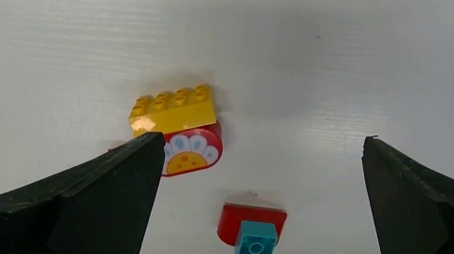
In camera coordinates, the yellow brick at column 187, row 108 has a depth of 28.1 centimeters.
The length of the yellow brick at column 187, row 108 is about 6.3 centimeters.
